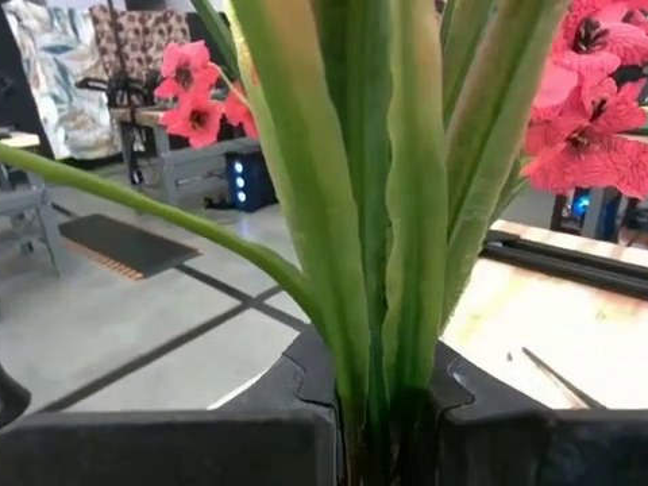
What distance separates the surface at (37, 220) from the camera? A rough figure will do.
About 8 feet.
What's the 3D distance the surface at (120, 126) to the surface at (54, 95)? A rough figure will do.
About 4 feet.
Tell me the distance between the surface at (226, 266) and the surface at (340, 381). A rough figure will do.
About 9 feet.
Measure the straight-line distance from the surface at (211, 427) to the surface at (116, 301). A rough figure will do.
About 8 feet.
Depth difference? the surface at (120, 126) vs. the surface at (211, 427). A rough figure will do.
About 11 feet.
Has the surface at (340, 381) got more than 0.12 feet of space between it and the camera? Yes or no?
Yes.
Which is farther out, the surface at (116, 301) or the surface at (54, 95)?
The surface at (54, 95).
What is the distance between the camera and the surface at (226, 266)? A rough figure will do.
About 9 feet.
